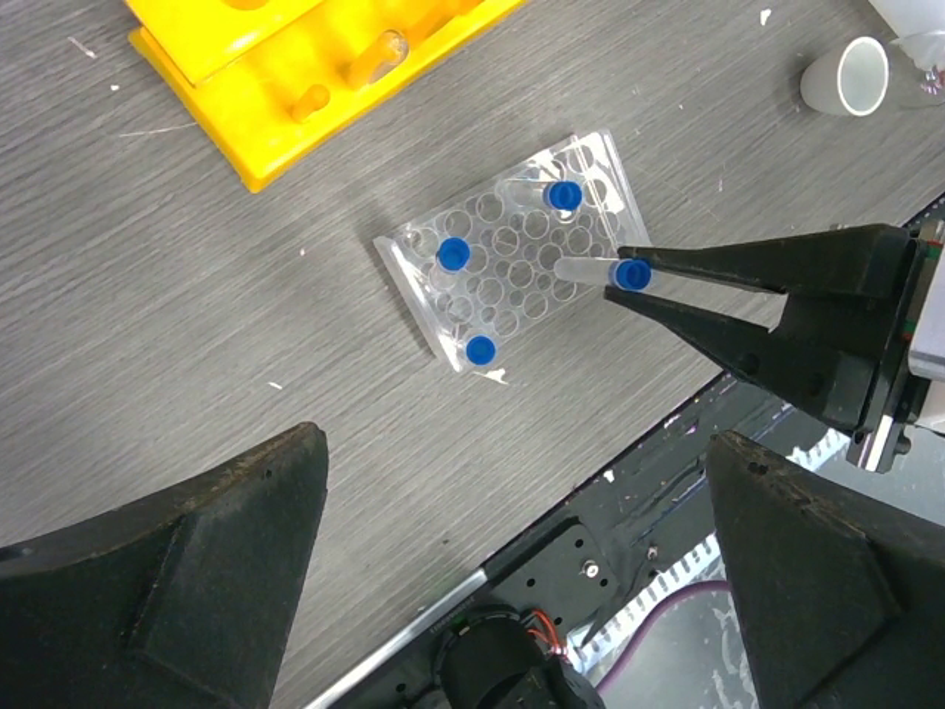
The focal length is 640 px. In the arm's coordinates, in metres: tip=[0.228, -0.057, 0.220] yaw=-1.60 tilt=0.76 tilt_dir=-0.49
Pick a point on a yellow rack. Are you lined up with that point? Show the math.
Yellow rack: pixel (275, 67)
Spot straight below the gripper: (366, 316)
Offset right in the image ≈ -0.037 m
Offset up in the image ≈ 0.116 m
Image right, in the arm's axes = (cos(yaw), sin(yaw)) = (cos(-1.60), sin(-1.60)) = (-0.029, -1.000)
Image up, in the arm's axes = (-sin(yaw), cos(yaw)) = (1.000, -0.029)
Move = offset right × image right + offset up × image up = -0.037 × (-0.029, -1.000) + 0.116 × (1.000, -0.029) = (0.117, 0.034) m
Goal = tip + move = (0.228, -0.057) + (0.117, 0.034) = (0.345, -0.023) m
Length of the move = √(0.117² + 0.034²) = 0.122 m
Lined up (within 0.02 m)? 0.122 ≥ 0.02, so no
